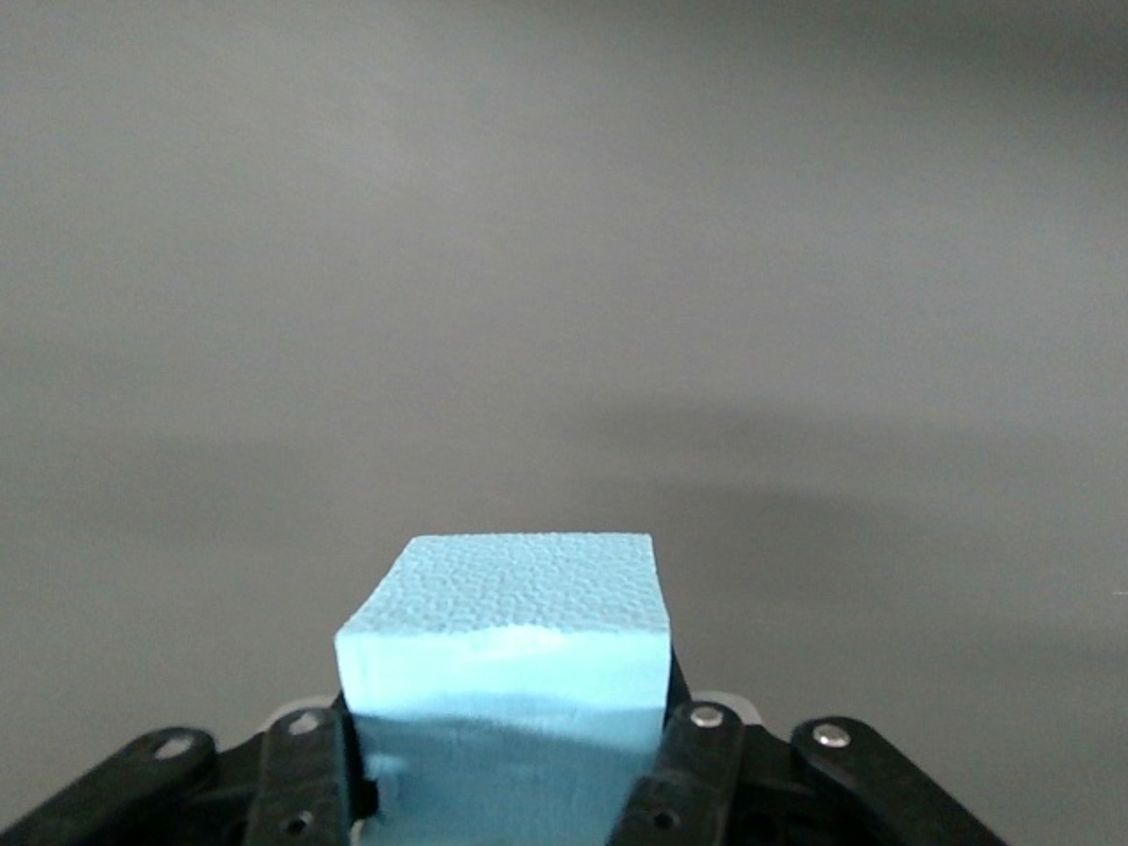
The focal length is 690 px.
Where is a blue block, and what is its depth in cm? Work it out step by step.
Pixel: (503, 661)
Endpoints: (342, 690), (665, 690)
Apparent size = 665 - 342 = 323 px
True size ≈ 5.9 cm
Distance = focal length · true size / apparent size = 690 · 5.9 / 323 = 12.6 cm
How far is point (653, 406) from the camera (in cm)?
45.1
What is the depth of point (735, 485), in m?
0.464
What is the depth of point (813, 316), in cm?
43.5
